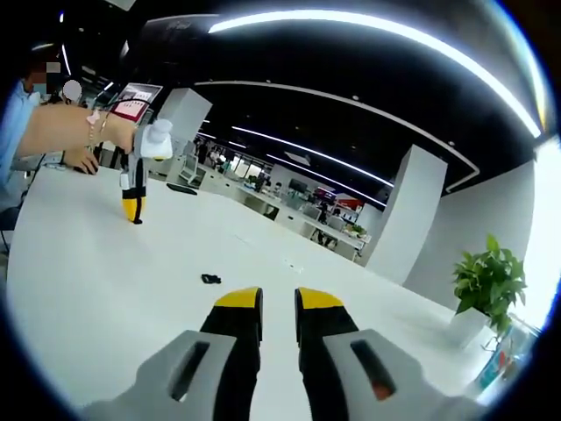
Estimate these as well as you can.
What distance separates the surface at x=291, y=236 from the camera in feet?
3.5
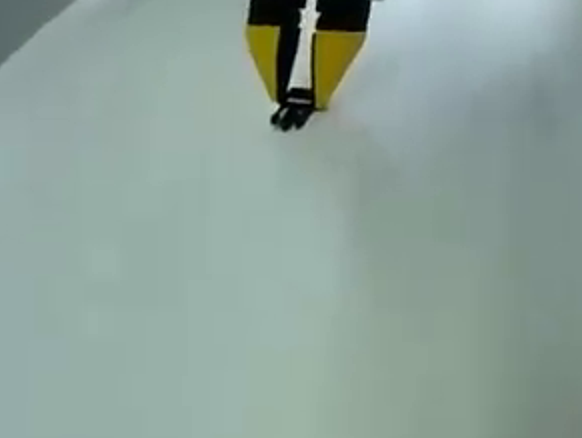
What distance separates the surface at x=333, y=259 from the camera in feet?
0.6
